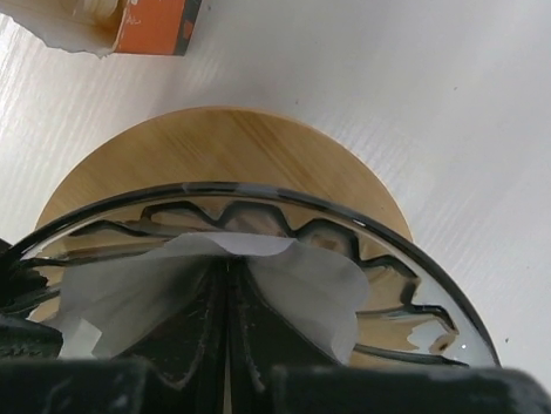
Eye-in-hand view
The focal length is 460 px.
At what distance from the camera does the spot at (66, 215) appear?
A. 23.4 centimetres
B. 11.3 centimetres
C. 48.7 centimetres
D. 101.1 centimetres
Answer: B. 11.3 centimetres
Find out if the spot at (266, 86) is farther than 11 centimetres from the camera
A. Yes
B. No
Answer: A. Yes
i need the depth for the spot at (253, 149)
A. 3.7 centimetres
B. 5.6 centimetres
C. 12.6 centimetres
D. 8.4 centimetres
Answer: C. 12.6 centimetres
